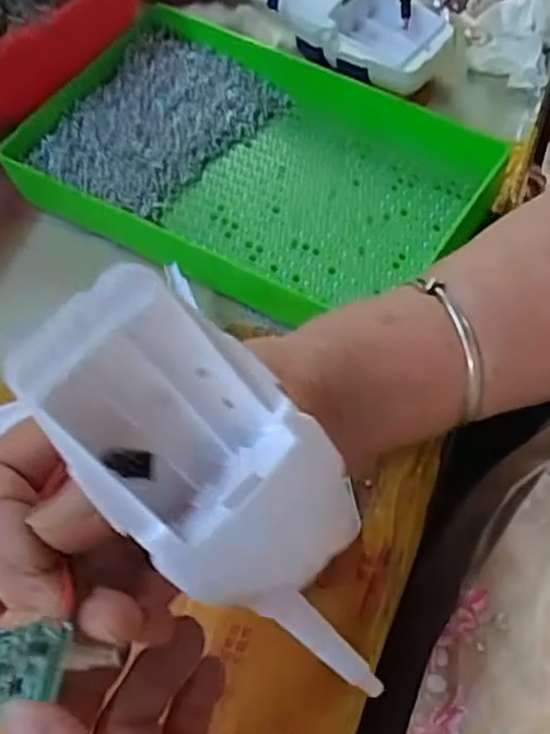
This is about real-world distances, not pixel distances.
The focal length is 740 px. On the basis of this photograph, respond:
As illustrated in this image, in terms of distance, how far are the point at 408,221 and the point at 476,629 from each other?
0.756ft

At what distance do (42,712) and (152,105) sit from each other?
0.383m

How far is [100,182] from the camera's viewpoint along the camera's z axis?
44.9 centimetres

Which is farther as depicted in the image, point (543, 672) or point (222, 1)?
point (222, 1)

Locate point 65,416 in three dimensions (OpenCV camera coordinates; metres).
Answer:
(-0.054, 0.015, 0.204)

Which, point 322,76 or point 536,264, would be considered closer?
point 536,264

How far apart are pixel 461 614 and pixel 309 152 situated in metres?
0.292

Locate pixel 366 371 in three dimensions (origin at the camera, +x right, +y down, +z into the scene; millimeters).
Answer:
(35, 3, 278)

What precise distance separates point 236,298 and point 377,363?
0.146m

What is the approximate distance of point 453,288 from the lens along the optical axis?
0.995 feet

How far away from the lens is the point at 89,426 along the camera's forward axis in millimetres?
212

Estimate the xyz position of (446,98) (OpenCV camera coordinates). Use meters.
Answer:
(0.116, -0.171, 0.513)

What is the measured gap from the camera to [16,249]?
449mm

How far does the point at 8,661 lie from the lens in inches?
8.42

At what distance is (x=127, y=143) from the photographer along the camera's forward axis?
46.1cm

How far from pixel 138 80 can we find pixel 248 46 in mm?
68

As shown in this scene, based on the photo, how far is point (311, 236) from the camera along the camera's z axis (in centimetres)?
43.1

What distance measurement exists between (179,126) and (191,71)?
39mm

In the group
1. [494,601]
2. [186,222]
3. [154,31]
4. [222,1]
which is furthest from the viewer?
[222,1]

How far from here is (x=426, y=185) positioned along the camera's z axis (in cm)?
44.5

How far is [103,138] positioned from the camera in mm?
463

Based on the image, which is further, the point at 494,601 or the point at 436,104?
the point at 436,104

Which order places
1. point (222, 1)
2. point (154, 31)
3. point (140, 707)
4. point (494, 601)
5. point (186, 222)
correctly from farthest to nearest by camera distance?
point (222, 1)
point (154, 31)
point (186, 222)
point (494, 601)
point (140, 707)
